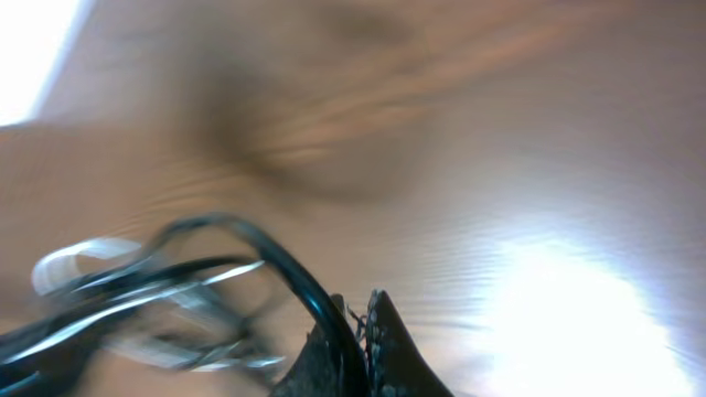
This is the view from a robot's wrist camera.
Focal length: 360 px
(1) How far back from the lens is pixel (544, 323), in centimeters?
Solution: around 24.4 centimeters
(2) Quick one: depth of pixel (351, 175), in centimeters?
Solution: around 31.4 centimeters
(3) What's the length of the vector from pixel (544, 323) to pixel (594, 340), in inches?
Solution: around 1.1 inches
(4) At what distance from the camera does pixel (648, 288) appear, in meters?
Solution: around 0.205 meters
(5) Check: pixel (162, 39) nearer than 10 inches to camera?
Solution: nope
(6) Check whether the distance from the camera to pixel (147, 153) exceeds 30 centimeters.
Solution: yep
